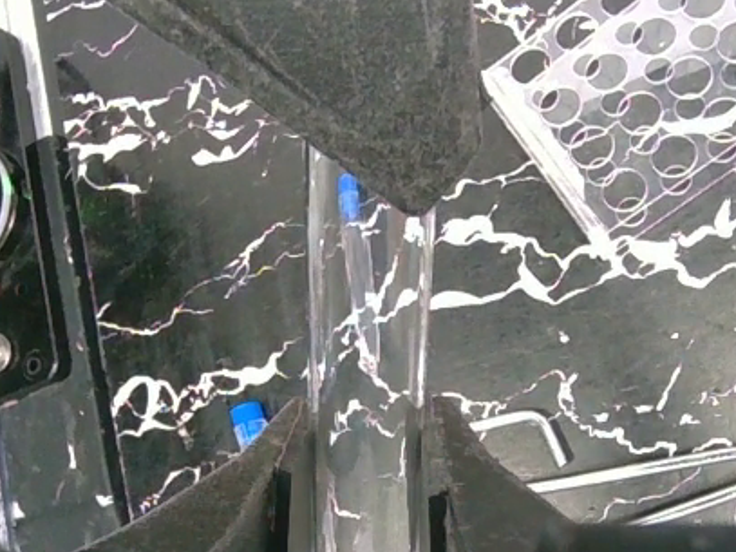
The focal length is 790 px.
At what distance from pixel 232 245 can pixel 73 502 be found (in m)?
0.14

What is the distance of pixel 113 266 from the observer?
0.38 meters

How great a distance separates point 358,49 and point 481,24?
0.26 meters

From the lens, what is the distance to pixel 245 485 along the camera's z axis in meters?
0.10

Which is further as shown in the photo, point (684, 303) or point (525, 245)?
point (525, 245)

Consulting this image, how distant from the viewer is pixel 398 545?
127 millimetres

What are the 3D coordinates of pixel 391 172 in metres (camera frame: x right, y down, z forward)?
(0.003, -0.012, 0.094)

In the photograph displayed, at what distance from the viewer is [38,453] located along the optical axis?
384 mm

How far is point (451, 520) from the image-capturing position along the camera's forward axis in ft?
0.27

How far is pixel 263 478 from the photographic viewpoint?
0.10 metres

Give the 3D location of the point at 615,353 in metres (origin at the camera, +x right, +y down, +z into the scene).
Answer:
(0.090, 0.028, 0.279)

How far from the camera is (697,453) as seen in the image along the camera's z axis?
0.26 m

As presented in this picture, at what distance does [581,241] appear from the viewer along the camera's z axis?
292mm

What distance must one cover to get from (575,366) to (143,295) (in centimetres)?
20.2

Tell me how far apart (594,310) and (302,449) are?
0.19 metres

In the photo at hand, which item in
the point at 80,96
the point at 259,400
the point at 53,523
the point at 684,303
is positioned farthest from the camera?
the point at 80,96

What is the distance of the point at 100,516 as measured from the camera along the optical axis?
36.2cm

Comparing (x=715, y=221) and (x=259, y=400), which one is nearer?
(x=715, y=221)

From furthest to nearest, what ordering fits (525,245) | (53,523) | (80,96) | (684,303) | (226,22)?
(80,96)
(53,523)
(525,245)
(684,303)
(226,22)

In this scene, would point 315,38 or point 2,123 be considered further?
point 2,123

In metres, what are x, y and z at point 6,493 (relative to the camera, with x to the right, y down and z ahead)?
(-0.177, 0.107, 0.387)

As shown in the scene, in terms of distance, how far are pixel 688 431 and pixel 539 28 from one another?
166 mm

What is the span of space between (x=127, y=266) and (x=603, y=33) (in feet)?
0.77
